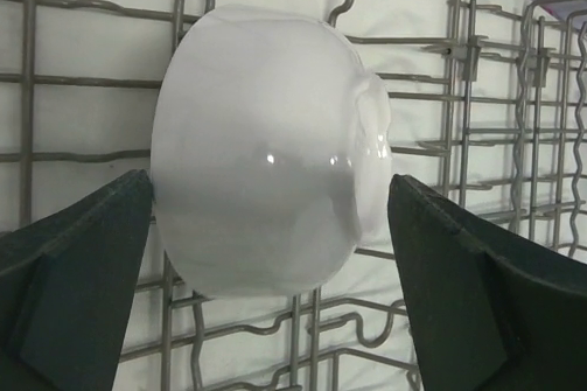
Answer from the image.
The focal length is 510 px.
Input: open gripper how much for the small white bowl in inches?
Output: 2.8
Input: Say which is more distant from the camera: the dish rack or the small white bowl.
Output: dish rack
Input: If you measured straight from the dish rack seen at (517,46) to the small white bowl seen at (273,158) with a ruler, what would you get in inches?
Output: 11.2
